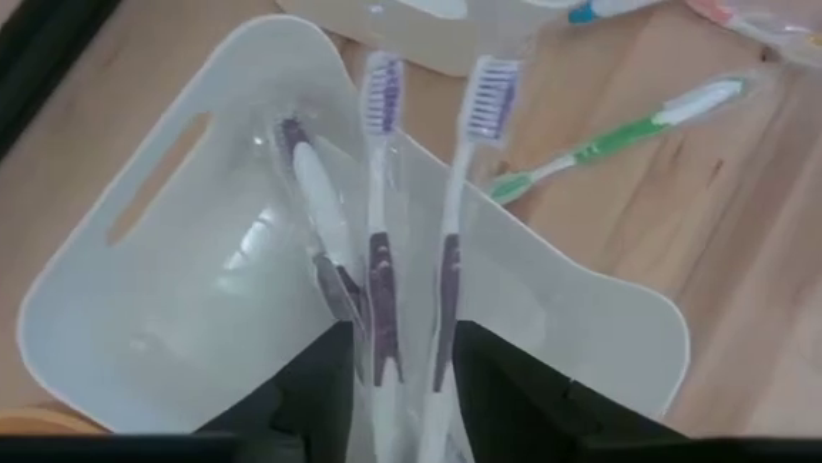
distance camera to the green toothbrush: 0.262 m
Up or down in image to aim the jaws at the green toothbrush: Up
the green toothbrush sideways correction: Right by 0.194 m
